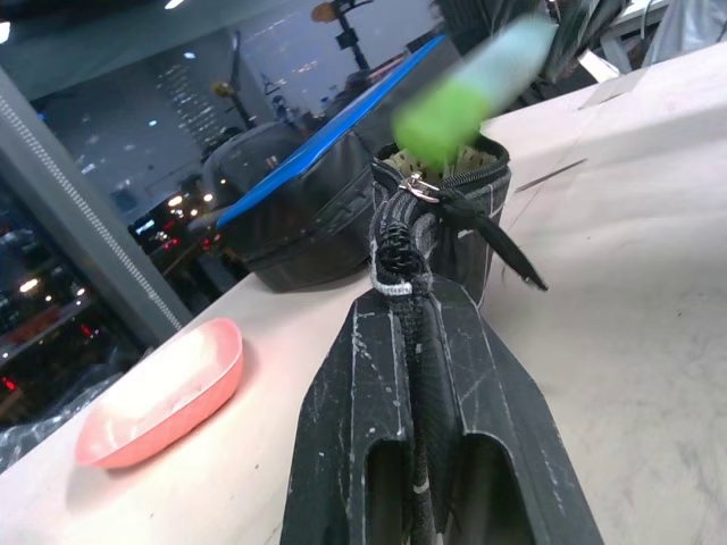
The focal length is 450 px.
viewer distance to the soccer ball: Can't see any soccer ball.
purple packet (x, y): Not found.
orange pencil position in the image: Orange pencil not found.
